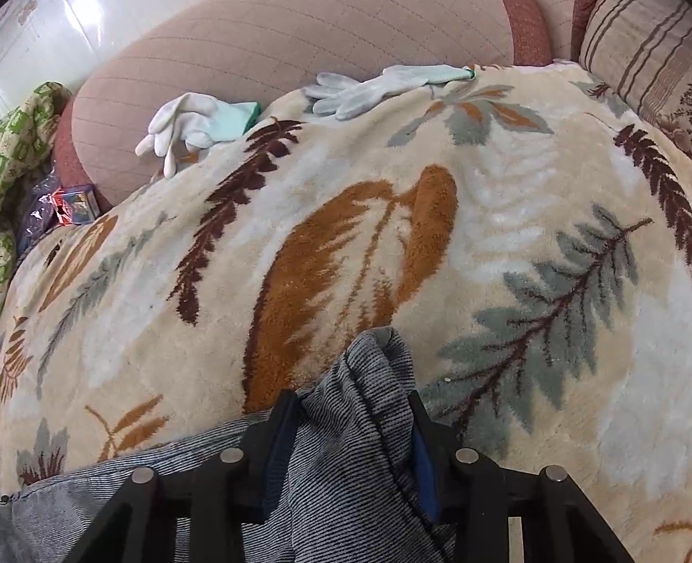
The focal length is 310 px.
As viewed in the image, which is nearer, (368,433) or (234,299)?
(368,433)

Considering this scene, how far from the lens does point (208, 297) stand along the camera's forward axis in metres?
0.177

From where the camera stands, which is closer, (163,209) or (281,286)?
(281,286)

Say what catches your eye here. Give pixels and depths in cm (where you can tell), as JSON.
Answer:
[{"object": "pants", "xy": [365, 488], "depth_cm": 8.4}, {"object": "striped pillow", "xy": [666, 52]}, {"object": "blanket", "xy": [490, 187], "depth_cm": 17.2}, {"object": "small colourful box", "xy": [72, 205]}, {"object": "pink quilted cushion", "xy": [290, 27]}]

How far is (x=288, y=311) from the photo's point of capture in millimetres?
156

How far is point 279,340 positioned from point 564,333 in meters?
0.140

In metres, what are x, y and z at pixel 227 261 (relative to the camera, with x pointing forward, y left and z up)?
(0.189, 0.076, 0.014)

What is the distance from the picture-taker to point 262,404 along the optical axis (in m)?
0.133

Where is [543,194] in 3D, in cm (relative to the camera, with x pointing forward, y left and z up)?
(16.1, -12.4, 5.8)

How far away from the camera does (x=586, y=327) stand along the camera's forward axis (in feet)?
0.375

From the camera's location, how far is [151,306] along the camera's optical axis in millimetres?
187

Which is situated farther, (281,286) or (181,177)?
(181,177)

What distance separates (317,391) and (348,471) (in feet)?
0.106

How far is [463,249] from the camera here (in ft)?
0.484

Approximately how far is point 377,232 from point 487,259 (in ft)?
0.207

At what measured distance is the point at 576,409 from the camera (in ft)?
0.318

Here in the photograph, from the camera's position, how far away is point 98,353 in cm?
17.8

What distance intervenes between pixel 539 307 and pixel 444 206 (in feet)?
0.239
